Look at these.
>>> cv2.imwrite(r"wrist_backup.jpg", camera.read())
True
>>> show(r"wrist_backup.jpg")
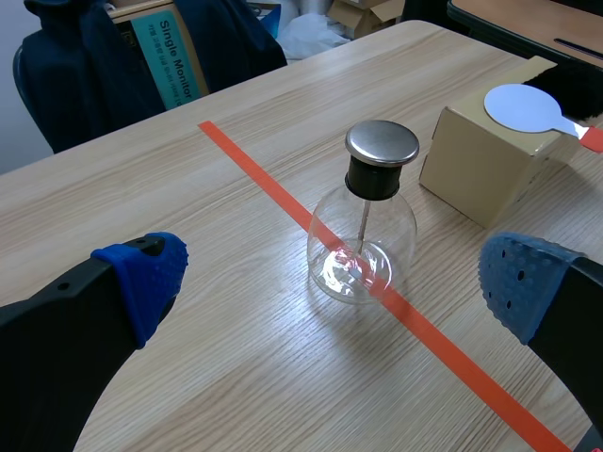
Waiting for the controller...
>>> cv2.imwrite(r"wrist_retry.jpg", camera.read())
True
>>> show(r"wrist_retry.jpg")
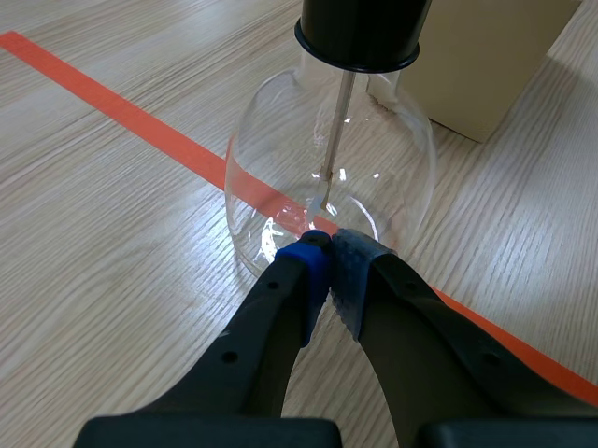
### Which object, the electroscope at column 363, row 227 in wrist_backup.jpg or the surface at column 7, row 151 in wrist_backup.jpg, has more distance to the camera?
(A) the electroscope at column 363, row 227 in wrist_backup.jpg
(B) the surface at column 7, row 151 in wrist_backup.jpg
(B)

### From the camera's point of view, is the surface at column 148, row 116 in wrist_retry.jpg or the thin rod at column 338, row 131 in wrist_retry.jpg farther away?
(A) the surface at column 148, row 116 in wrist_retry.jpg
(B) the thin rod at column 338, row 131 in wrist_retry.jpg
(A)

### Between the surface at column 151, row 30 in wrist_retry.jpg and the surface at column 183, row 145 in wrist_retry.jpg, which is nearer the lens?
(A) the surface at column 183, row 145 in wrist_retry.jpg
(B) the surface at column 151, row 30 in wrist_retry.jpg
(A)

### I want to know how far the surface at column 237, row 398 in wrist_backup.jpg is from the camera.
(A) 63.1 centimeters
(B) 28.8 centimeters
(B)

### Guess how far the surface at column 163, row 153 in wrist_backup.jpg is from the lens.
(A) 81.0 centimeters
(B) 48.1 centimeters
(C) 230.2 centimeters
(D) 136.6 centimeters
(B)

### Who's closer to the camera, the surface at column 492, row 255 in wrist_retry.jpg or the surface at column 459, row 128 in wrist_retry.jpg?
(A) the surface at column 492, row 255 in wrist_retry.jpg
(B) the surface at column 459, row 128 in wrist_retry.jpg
(A)

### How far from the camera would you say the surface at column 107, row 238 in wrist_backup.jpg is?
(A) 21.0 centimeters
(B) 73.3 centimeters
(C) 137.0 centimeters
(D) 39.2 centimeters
(D)

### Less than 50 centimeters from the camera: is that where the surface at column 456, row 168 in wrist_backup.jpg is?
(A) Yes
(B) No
(A)

